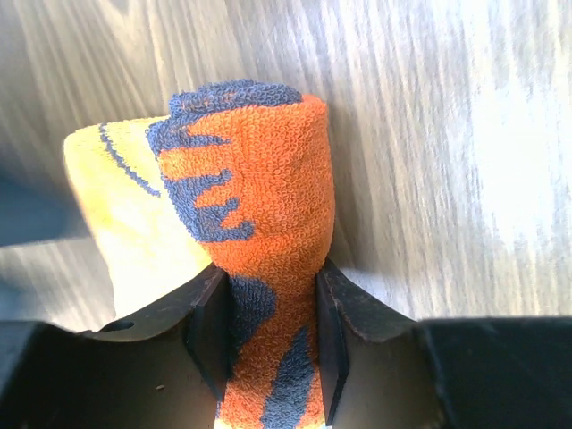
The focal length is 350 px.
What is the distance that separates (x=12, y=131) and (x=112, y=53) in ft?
0.247

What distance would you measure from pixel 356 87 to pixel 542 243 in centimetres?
8.9

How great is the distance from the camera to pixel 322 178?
0.115 metres

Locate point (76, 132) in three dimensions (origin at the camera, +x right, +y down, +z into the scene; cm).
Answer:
(-9.3, -3.8, 15.2)

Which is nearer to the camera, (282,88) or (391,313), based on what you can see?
(391,313)

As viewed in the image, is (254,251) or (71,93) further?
(71,93)

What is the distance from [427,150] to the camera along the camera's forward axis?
4.99 inches

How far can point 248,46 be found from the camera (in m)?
0.131

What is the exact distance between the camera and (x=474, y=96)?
0.117 m

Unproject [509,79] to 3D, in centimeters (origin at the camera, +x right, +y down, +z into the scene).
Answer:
(7.2, -4.6, 11.3)

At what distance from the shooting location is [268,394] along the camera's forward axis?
0.401 ft

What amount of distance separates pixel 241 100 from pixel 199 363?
74 mm

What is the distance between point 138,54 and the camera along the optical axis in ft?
0.471

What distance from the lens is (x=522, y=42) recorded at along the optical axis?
109mm

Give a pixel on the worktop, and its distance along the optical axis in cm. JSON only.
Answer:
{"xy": [500, 161], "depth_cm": 12.1}

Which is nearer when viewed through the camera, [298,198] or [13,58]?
[298,198]

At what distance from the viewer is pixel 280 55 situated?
129 mm

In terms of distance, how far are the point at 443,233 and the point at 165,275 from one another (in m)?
0.123
